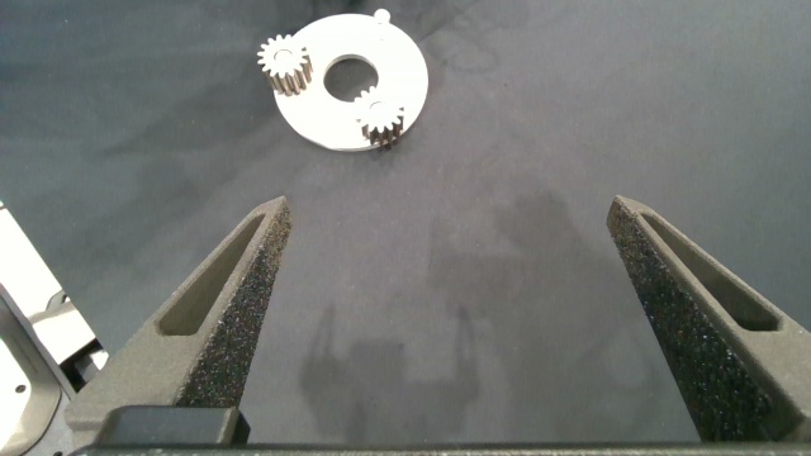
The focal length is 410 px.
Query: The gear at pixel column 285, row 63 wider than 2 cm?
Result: yes
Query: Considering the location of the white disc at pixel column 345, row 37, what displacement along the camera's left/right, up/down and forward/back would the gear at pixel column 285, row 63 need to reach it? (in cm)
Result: right: 4.4 cm, up: 3.7 cm and forward: 3.2 cm
